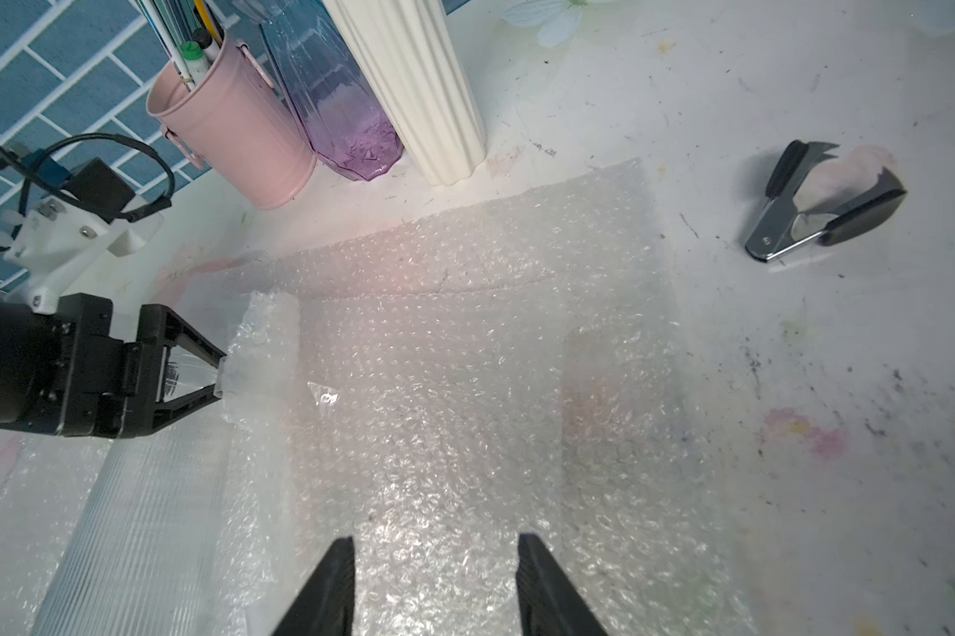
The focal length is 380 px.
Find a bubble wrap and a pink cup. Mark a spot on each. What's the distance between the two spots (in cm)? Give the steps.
Bubble wrap: pixel (485, 325), depth ≈ 24.9 cm
Pink cup: pixel (225, 122), depth ≈ 32.4 cm
Difference across the image ≈ 26.5 cm
Depth difference = 32.4 − 24.9 = 7.5 cm
Total distance = √(difference across the image² + depth difference²) = √(26.5² + 7.5²) = 27.5 cm
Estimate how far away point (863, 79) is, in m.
0.213
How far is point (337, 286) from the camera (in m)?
0.320
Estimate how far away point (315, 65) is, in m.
0.277
